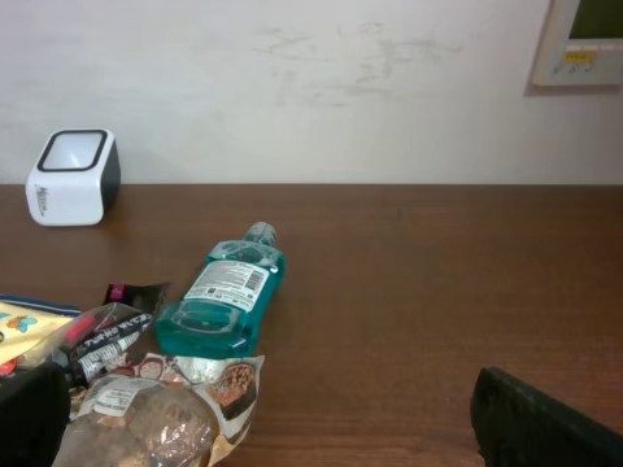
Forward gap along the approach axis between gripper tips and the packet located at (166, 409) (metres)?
About 0.109m
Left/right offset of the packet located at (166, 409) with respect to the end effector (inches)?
2.4in to the left
